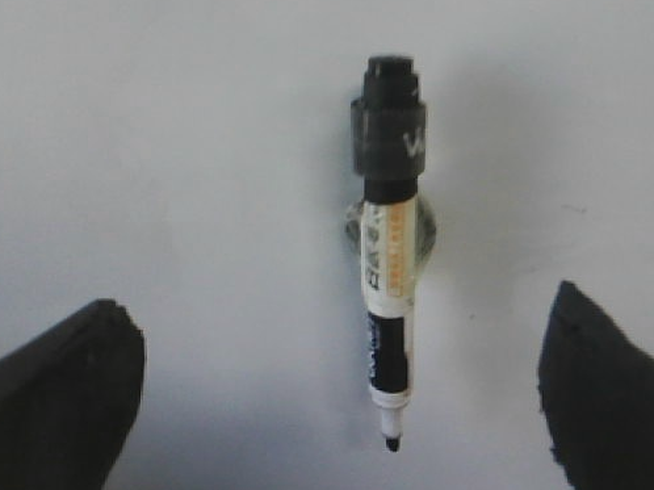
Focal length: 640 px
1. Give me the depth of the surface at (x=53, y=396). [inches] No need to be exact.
The surface at (x=53, y=396) sits about 3 in away.
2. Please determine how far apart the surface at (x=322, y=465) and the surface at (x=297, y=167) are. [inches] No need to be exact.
approx 5 in
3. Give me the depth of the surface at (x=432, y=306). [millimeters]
Depth: 231 mm.
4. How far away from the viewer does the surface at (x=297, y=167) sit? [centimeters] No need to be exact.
That's 21 cm.
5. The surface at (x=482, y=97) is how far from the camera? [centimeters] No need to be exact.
Roughly 20 cm from the viewpoint.
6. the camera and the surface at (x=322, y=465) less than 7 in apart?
Nope
